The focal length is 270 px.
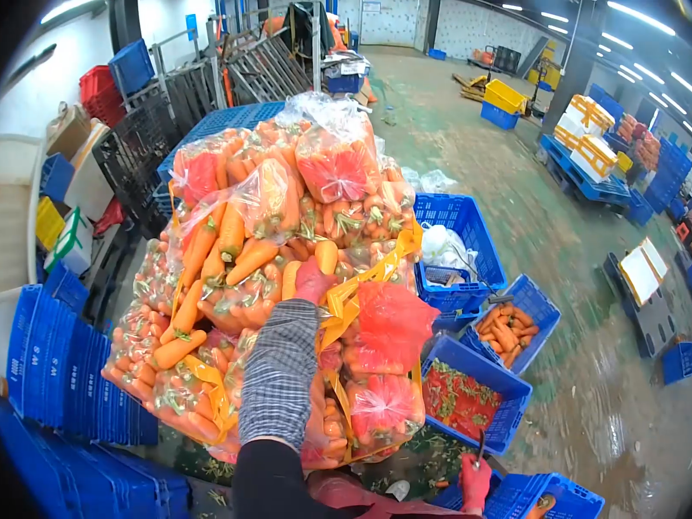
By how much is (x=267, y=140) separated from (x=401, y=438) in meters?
1.121

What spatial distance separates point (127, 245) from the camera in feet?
7.219

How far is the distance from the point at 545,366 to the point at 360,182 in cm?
174.4

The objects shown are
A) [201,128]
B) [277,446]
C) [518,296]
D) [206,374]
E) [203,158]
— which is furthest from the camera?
[201,128]

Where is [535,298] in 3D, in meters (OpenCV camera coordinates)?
(1.201, 0.247, 1.366)

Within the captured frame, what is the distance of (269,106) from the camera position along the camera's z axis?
2.088 meters

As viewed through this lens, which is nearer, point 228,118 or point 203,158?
point 203,158

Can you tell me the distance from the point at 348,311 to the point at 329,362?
0.243m

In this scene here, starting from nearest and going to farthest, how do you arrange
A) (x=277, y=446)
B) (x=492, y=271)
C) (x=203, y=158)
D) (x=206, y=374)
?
(x=277, y=446)
(x=206, y=374)
(x=203, y=158)
(x=492, y=271)

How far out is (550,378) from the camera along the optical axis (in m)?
1.282

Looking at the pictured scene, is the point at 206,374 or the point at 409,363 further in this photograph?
the point at 409,363

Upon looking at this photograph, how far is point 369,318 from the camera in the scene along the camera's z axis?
25.39 inches

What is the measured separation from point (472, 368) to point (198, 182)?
1548 millimetres

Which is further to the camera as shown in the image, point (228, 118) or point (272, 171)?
point (228, 118)

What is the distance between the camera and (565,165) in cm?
241.6

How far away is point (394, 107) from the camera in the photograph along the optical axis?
12.531 feet

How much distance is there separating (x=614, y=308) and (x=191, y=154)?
3394 millimetres

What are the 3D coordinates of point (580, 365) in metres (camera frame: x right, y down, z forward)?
(1.764, 0.810, 1.297)

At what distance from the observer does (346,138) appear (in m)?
0.737

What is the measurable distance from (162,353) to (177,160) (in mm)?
660

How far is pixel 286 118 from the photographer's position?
0.862 metres

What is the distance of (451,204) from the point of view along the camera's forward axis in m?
1.389

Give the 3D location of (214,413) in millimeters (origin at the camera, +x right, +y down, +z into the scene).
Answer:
(-330, 371, 511)
